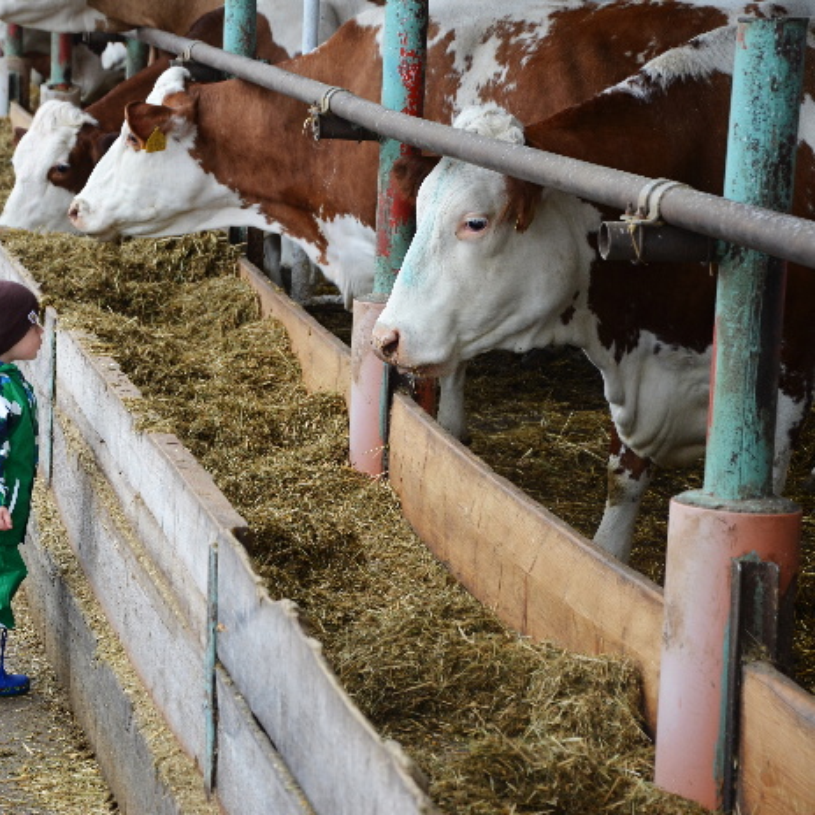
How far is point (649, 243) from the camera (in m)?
2.725
